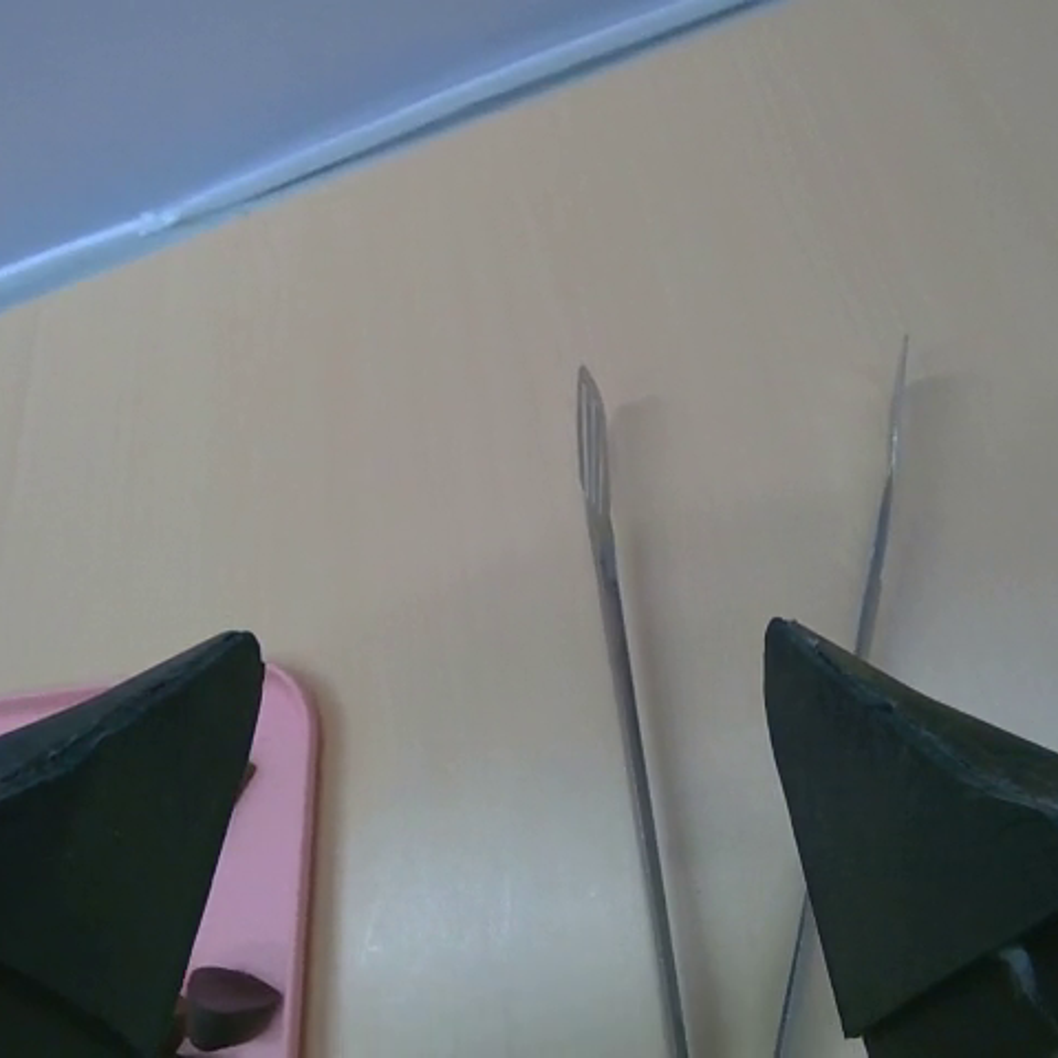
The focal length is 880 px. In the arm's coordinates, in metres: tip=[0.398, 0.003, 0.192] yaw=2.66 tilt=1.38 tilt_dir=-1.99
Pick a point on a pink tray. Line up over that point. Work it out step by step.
Pink tray: pixel (254, 920)
Where the gripper would land: (685, 812)
Offset right in the picture ≈ -0.158 m
Offset up in the picture ≈ -0.027 m
Picture right, in the arm's axes = (cos(yaw), sin(yaw)) = (cos(2.66), sin(2.66)) = (-0.886, 0.463)
Picture up, in the arm's axes = (-sin(yaw), cos(yaw)) = (-0.463, -0.886)
Move = offset right · picture right + offset up · picture up = -0.158 · (-0.886, 0.463) + (-0.027) · (-0.463, -0.886) = (0.152, -0.049) m
New position = tip + move = (0.398, 0.003) + (0.152, -0.049) = (0.550, -0.046) m
Length of the move = √(0.152² + (-0.049)²) = 0.160 m
Lined up before the move (within 0.02 m)? 0.160 ≥ 0.02, so no
